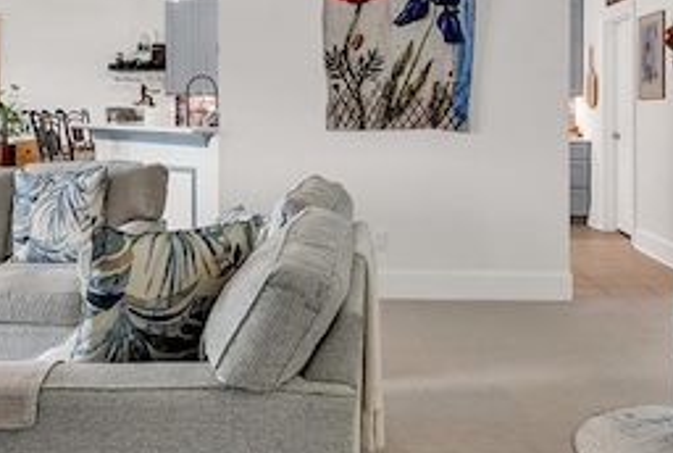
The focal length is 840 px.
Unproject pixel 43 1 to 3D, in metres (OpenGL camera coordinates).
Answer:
(-2.98, 2.30, -8.40)

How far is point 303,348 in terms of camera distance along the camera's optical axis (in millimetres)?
1682

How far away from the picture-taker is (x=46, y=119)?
24.5 feet

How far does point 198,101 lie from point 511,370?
4036mm

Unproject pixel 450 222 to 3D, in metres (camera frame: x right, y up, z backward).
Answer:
(0.68, 0.04, -5.00)

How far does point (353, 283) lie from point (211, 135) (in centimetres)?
313

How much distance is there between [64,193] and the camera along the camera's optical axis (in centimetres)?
362

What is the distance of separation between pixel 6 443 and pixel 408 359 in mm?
2425

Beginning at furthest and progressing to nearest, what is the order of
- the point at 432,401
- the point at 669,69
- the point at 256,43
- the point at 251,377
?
the point at 669,69 > the point at 256,43 > the point at 432,401 > the point at 251,377

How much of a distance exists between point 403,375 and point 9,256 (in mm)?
1798

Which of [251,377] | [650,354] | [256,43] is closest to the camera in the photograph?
[251,377]

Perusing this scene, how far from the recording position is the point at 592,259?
641cm

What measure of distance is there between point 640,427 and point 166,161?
11.0 feet

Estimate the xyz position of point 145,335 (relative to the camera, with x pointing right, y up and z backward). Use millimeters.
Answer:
(-424, -235, -1932)

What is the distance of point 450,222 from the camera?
4995mm

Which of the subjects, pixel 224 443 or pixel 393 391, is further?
pixel 393 391

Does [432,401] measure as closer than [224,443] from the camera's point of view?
No

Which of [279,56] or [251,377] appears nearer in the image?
[251,377]

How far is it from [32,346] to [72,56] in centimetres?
588

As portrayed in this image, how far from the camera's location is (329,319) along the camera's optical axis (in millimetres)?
1724

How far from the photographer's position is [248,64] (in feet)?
16.1

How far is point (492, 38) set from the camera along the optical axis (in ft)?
15.8

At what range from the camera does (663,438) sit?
118 inches
